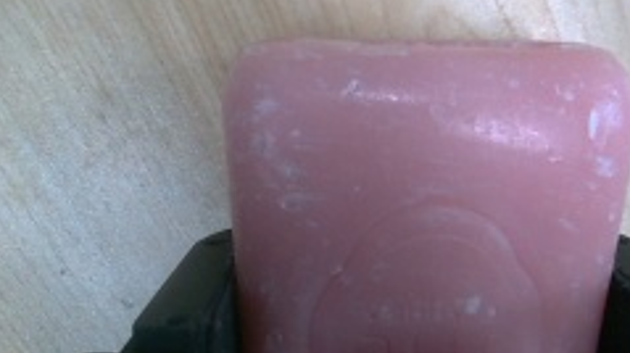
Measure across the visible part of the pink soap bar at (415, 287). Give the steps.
True size ≈ 4.5 cm
Edge pixels: (241, 287), (604, 287)
Size in the image = 604 - 241 = 363 px
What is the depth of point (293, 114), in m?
0.061
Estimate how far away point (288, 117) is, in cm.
6.2
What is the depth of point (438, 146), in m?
0.062
